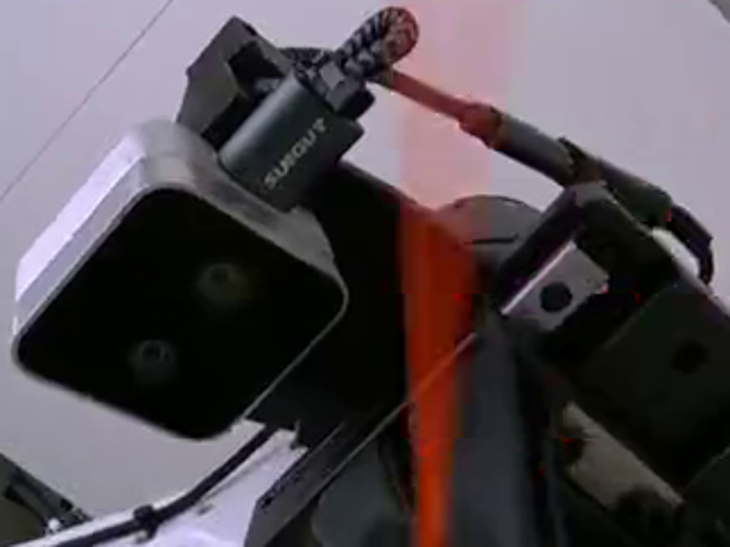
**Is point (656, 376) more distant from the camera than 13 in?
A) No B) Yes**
A)

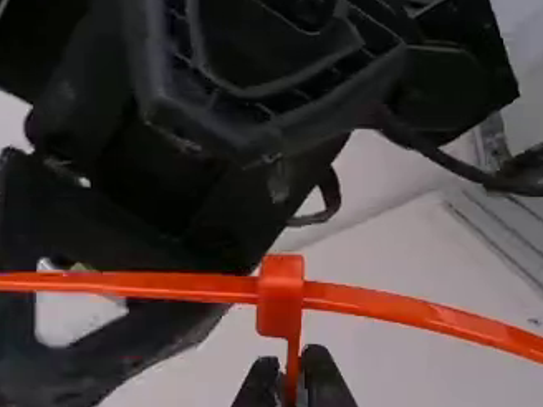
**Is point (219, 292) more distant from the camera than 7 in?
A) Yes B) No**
B)

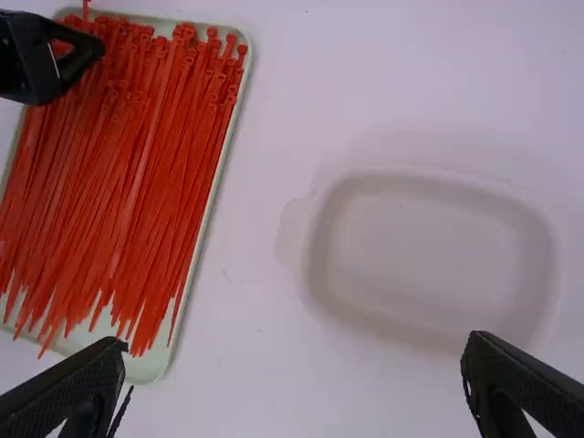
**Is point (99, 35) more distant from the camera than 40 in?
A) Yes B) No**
B)

